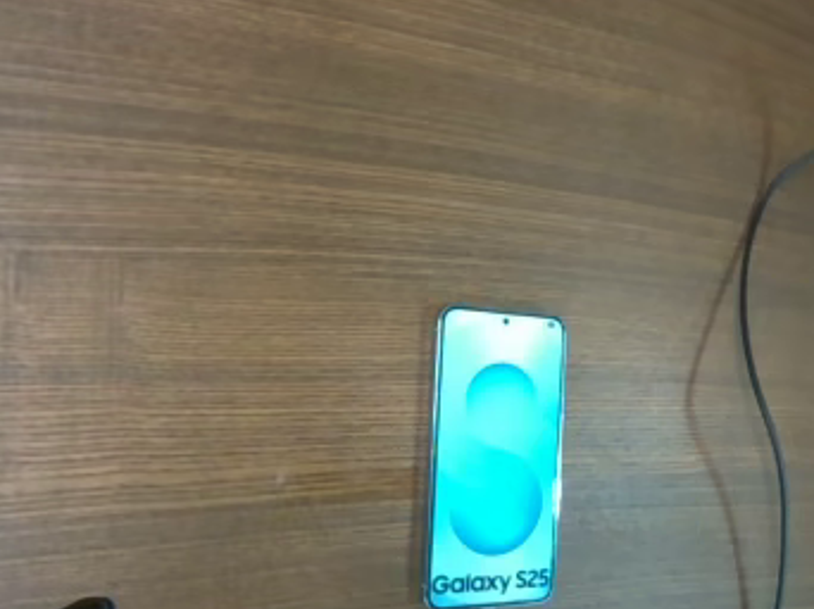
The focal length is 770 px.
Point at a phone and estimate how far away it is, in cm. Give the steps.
Pixel: (501, 350)
Edges: (490, 605), (502, 312)
Apparent span = sqrt((502 - 490)^2 + (605 - 312)^2) = 293 px
Physical span ≈ 14.4 cm
Distance = focal length * physical span / apparent span = 770 * 14.4 / 293 = 37.8 cm
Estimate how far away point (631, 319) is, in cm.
43.3
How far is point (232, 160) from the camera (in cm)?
33.4
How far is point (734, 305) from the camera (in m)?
0.47
